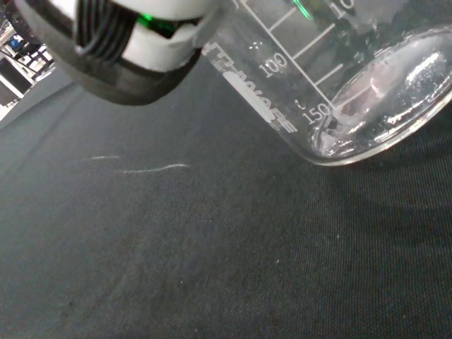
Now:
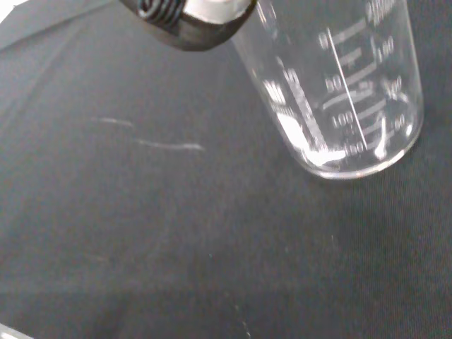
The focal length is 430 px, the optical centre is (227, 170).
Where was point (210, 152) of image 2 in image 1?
[195, 167]
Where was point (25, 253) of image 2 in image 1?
out of view
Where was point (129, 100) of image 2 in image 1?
[120, 135]
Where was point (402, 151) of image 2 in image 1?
[425, 119]
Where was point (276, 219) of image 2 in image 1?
[265, 227]
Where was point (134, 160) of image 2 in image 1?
[114, 191]
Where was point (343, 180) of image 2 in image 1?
[349, 167]
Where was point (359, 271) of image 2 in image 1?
[377, 277]
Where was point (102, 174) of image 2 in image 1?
[80, 211]
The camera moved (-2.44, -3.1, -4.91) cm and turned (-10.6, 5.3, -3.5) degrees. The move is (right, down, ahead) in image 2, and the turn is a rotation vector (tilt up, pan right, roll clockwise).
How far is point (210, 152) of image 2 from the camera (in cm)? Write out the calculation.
In image 1: (195, 167)
Lens distortion: small
Corrected for the turn = (195, 167) rotated by (10.6, -5.3, 3.5) degrees = (156, 83)
Parallax in y = 83 - 152 = -69 px
Pixels from centre = 83 - 170 = -87 px
Depth = (focal length · move down - pixels from centre · move ahead) / parallax = (430 · (-3.1) - (-87) · (-4.91)) / (-69) = (-1333 - 427.17) / (-69) = -1760.17 / (-69) = 25.5 cm
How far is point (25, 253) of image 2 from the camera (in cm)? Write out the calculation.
In image 1: out of view, so can't triangulate
Depth ≈ 27.8 cm
